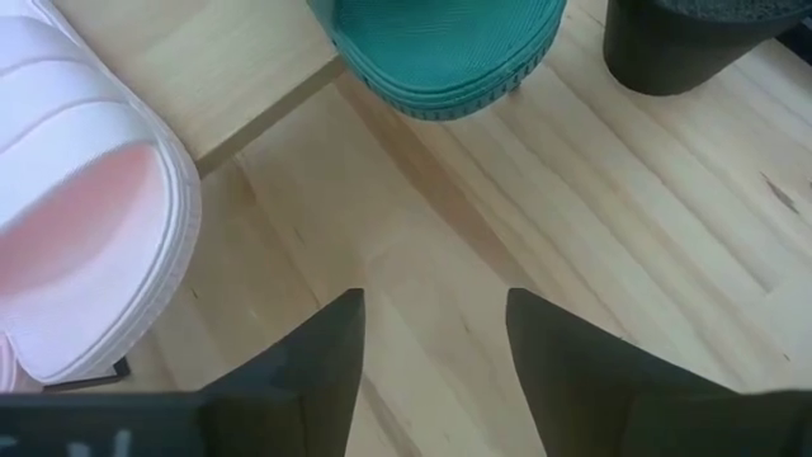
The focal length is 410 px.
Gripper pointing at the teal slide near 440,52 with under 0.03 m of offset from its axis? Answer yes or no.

No.

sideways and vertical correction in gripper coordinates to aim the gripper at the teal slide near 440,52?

Right 0.004 m / up 0.065 m.

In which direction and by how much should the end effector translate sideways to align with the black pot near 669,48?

Right 0.151 m.

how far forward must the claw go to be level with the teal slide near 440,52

0.070 m.

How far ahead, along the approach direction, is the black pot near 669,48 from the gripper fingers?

0.174 m.

